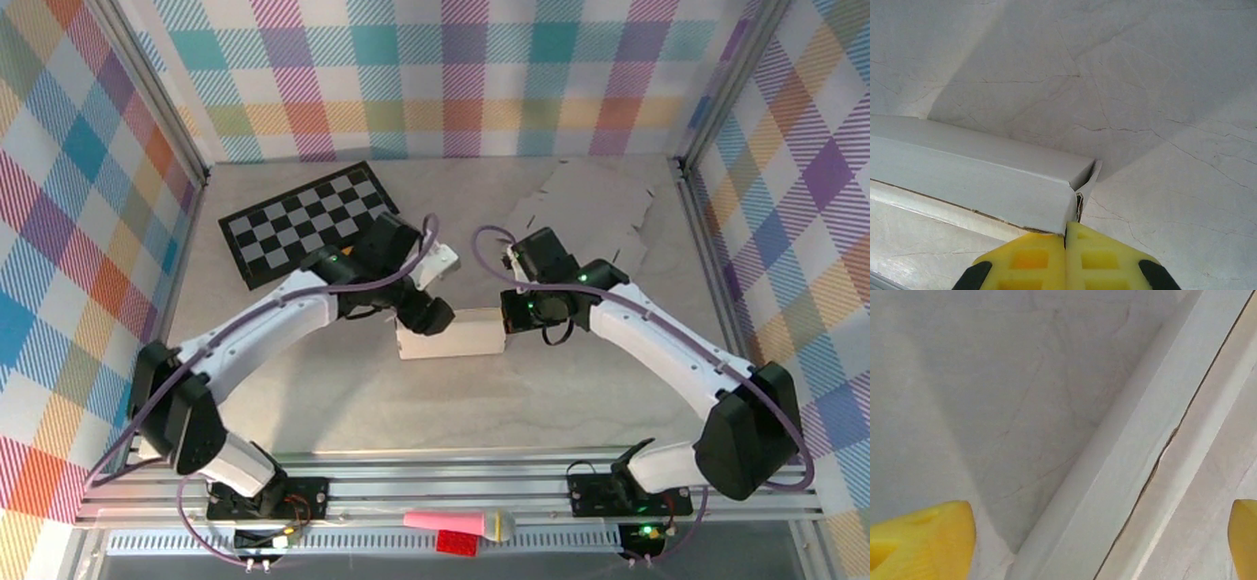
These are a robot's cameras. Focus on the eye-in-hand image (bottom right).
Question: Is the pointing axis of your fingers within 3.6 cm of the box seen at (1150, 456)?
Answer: yes

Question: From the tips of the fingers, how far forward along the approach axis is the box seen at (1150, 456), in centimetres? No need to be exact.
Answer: About 4 cm.

